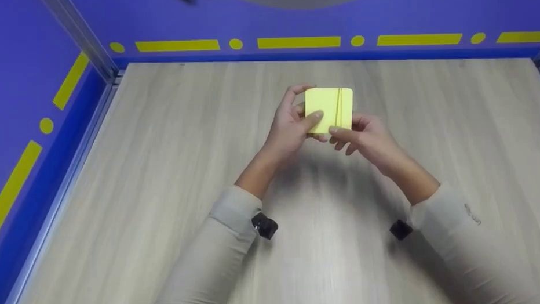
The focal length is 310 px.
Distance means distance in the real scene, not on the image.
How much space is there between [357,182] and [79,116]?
70.1 cm

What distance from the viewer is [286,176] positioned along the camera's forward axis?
65.3cm

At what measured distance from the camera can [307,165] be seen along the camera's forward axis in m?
0.662

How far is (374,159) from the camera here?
481 mm

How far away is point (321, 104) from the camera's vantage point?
0.538m

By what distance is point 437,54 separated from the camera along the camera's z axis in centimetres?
77.3

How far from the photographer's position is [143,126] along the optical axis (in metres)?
0.765

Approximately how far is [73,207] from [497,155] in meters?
0.904

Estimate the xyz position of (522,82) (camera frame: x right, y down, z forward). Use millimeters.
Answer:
(638, -175, 706)

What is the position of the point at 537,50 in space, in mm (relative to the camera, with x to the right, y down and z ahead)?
(721, -273, 743)

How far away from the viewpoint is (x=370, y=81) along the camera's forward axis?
761 millimetres

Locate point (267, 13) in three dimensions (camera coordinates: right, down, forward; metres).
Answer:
(-0.006, -0.335, 0.724)

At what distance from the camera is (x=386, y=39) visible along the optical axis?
758mm

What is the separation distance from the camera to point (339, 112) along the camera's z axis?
1.744 feet

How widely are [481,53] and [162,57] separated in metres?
0.868
